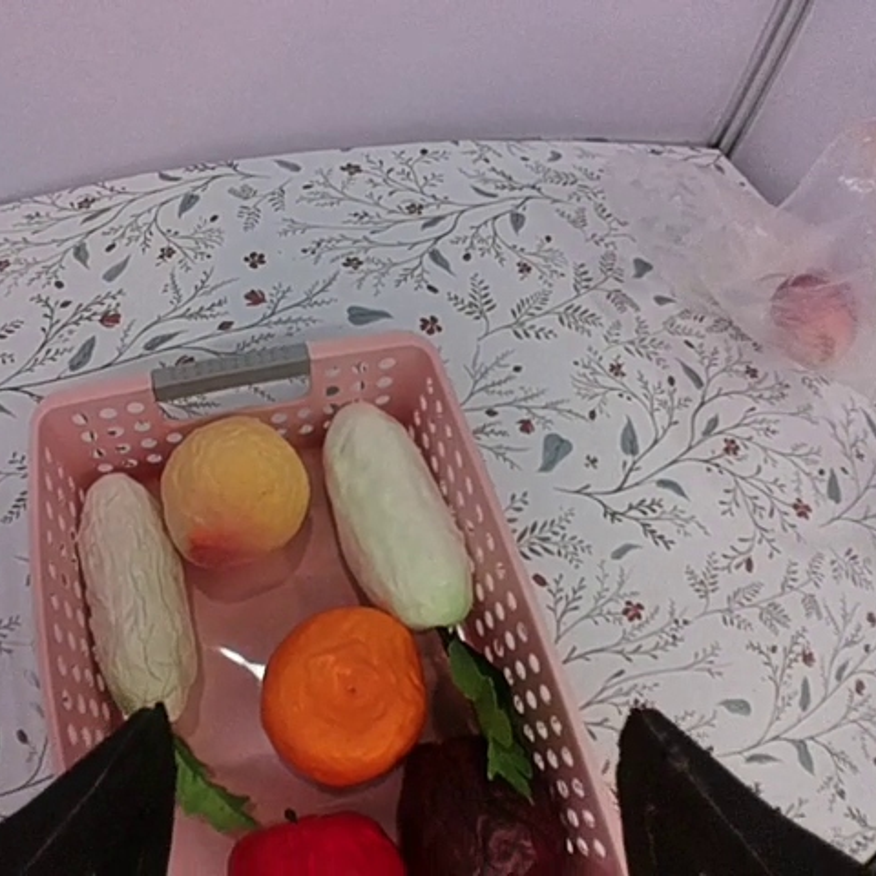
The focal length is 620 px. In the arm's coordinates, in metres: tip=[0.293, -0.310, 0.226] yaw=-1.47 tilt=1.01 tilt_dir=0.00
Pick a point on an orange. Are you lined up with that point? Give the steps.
Orange: at (345, 698)
Spot straight below the gripper: (338, 764)
Gap right in the image ~ 0.003 m
Gap up in the image ~ 0.029 m
Image right, in the arm's axes = (cos(yaw), sin(yaw)) = (cos(-1.47), sin(-1.47)) = (0.101, -0.995)
Image up, in the arm's axes = (-sin(yaw), cos(yaw)) = (0.995, 0.101)
Move = gap right * image right + gap up * image up = 0.003 * (0.101, -0.995) + 0.029 * (0.995, 0.101) = (0.029, 0.000) m
New position = tip + move = (0.293, -0.310) + (0.029, 0.000) = (0.322, -0.310) m
Distance to move = sqrt(0.029**2 + 0.000**2) = 0.029 m
Lined up (within 0.02 m)? 0.029 >= 0.02, so no
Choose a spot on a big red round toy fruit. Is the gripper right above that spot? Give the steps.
Big red round toy fruit: at (345, 844)
Spot straight below the gripper: (338, 764)
Gap right in the image ~ 0.004 m
Gap up in the image ~ -0.034 m
Image right, in the arm's axes = (cos(yaw), sin(yaw)) = (cos(-1.47), sin(-1.47)) = (0.101, -0.995)
Image up, in the arm's axes = (-sin(yaw), cos(yaw)) = (0.995, 0.101)
Move = gap right * image right + gap up * image up = 0.004 * (0.101, -0.995) + (-0.034) * (0.995, 0.101) = (-0.033, -0.007) m
New position = tip + move = (0.293, -0.310) + (-0.033, -0.007) = (0.260, -0.317) m
Distance to move = sqrt((-0.033)**2 + (-0.007)**2) = 0.034 m
Lined up (within 0.02 m)? 0.034 >= 0.02, so no
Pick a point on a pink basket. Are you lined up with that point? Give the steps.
Pink basket: at (104, 427)
Spot straight below the gripper: (338, 764)
Gap right in the image ~ -0.125 m
Gap up in the image ~ 0.152 m
Image right, in the arm's axes = (cos(yaw), sin(yaw)) = (cos(-1.47), sin(-1.47)) = (0.101, -0.995)
Image up, in the arm's axes = (-sin(yaw), cos(yaw)) = (0.995, 0.101)
Move = gap right * image right + gap up * image up = -0.125 * (0.101, -0.995) + 0.152 * (0.995, 0.101) = (0.139, 0.140) m
New position = tip + move = (0.293, -0.310) + (0.139, 0.140) = (0.432, -0.170) m
Distance to move = sqrt(0.139**2 + 0.140**2) = 0.197 m
Lined up (within 0.02 m)? 0.197 >= 0.02, so no
